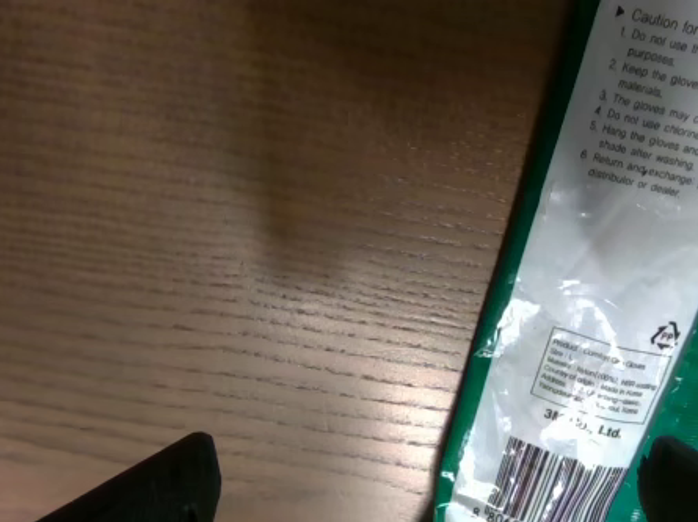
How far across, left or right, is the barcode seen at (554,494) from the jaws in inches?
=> 1.5 to the right
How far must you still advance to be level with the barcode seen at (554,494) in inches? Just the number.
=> 1.5
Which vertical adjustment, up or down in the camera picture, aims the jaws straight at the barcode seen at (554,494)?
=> down
